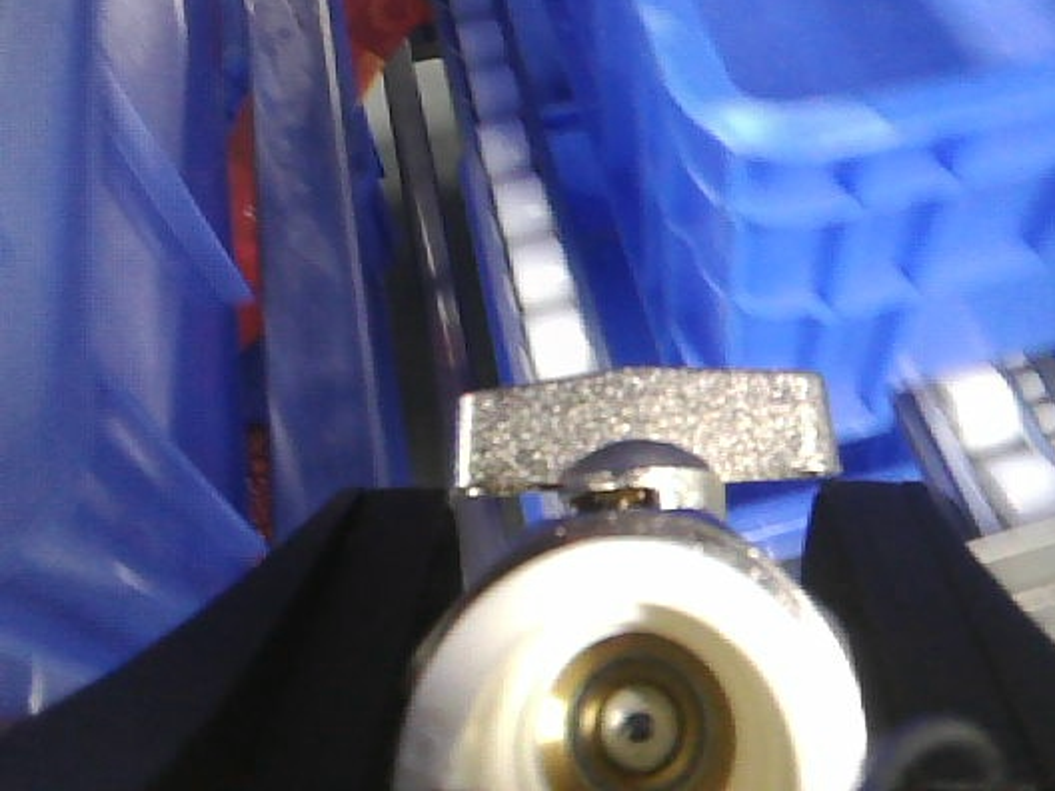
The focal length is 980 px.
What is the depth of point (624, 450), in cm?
11.5
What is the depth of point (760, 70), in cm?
45.3
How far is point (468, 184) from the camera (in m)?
0.458
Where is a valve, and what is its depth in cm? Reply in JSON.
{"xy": [634, 692], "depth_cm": 8.5}
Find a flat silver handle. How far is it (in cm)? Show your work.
Position in the image: (634, 424)
Edge pixels: (458, 436), (829, 419)
Apparent span = √((829 - 458)² + (436 - 419)²) = 371 px
Actual span ≈ 4.7 cm
Depth = focal length · actual span / apparent span = 980 · 4.7 / 371 = 12.4 cm
